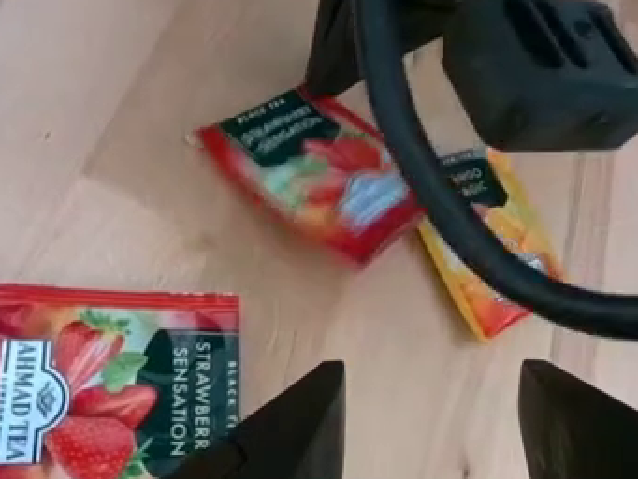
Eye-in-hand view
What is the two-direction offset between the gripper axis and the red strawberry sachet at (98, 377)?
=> Left: 3.3 in; down: 1.1 in
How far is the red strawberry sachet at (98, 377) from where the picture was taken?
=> Approx. 6.7 in
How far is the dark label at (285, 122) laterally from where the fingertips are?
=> Left: 1.5 in
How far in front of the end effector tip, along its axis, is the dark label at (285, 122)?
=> Approx. 5.2 in
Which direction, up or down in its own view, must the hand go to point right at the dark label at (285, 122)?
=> Up
